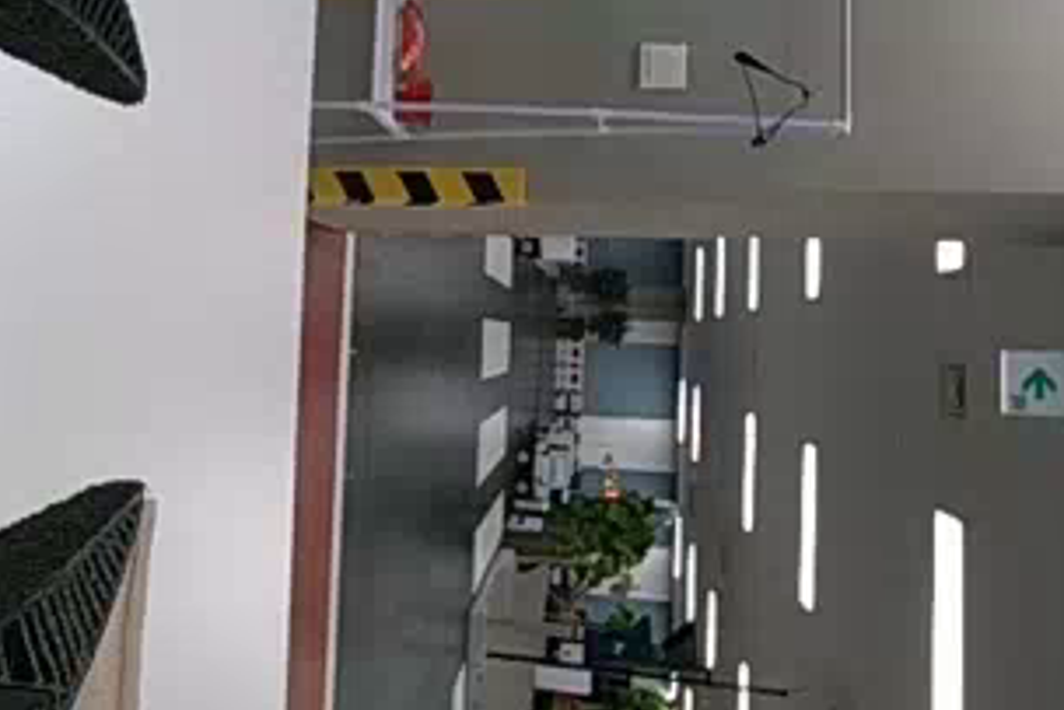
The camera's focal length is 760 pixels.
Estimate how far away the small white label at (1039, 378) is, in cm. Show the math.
True size ≈ 22.0 cm
Edge pixels: (1039, 351), (1039, 414)
Size in the image = 414 − 351 = 63 px
Distance from the camera = focal length × true size / size in the image = 760 × 22.0 / 63 = 265.4 cm
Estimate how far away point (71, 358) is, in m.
0.317
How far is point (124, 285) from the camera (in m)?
0.350
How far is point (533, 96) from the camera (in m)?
2.123
